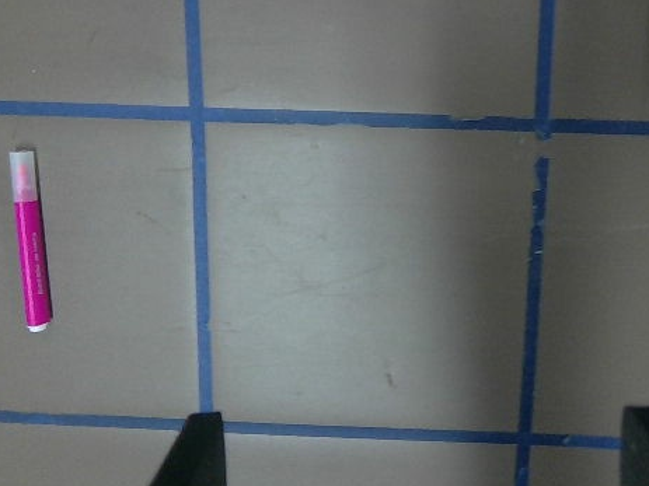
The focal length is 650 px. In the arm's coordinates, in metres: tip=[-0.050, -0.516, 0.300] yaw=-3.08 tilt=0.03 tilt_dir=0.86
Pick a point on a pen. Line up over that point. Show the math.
Pen: at (30, 226)
Going straight down, the gripper lands at: (398, 211)
Gap right in the picture: about -0.265 m
Gap up in the picture: about -0.006 m
Picture right, in the arm's axes = (cos(yaw), sin(yaw)) = (cos(-3.08), sin(-3.08)) = (-0.998, -0.062)
Picture up, in the arm's axes = (-sin(yaw), cos(yaw)) = (0.062, -0.998)
Move = gap right * picture right + gap up * picture up = -0.265 * (-0.998, -0.062) + (-0.006) * (0.062, -0.998) = (0.264, 0.022) m
New position = tip + move = (-0.050, -0.516) + (0.264, 0.022) = (0.214, -0.494) m
Distance to move = sqrt(0.264^2 + 0.022^2) = 0.265 m
Lined up before the move (within 0.02 m)? 0.265 >= 0.02, so no
